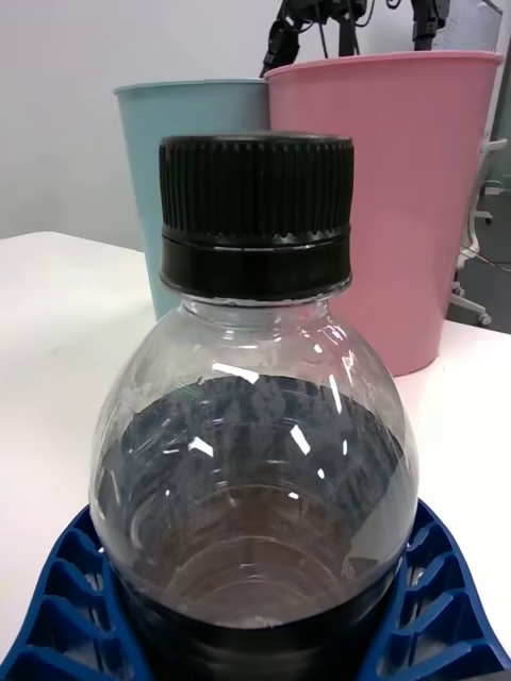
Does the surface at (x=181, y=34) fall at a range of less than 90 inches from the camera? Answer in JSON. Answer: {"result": true}
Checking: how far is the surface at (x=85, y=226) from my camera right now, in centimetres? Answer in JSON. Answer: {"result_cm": 152.4}
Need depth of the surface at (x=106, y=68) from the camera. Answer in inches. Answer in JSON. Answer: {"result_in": 56.1}
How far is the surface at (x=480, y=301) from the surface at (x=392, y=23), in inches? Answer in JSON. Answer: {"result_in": 77.7}
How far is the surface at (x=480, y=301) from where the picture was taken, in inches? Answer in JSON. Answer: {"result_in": 100.7}
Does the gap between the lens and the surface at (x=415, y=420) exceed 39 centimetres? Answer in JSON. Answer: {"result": false}
